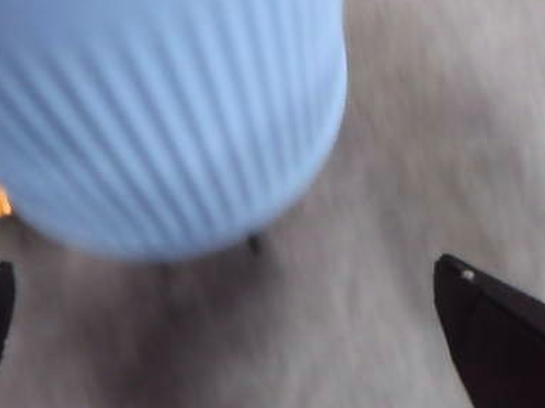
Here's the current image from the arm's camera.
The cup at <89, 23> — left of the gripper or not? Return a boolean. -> true
